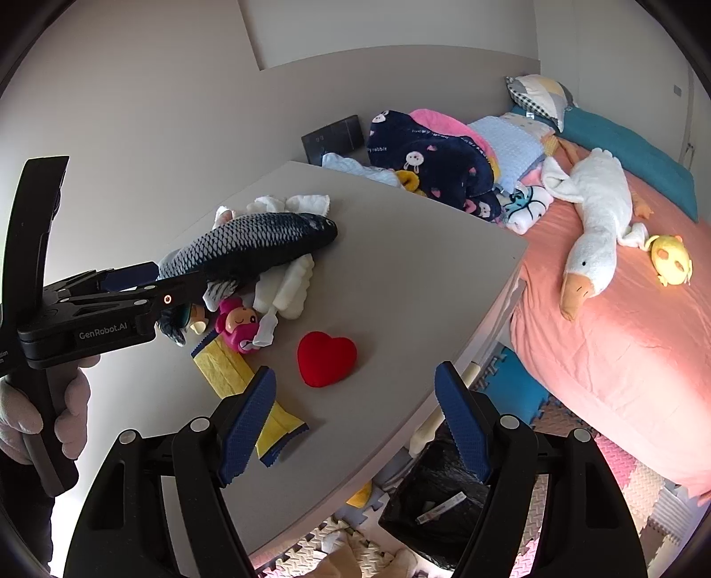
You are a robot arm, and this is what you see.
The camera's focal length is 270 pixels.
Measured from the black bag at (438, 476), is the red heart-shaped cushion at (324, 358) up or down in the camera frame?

up

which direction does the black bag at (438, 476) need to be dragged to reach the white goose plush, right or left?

right

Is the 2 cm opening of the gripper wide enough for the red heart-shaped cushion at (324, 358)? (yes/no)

no

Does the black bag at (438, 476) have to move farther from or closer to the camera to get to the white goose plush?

closer

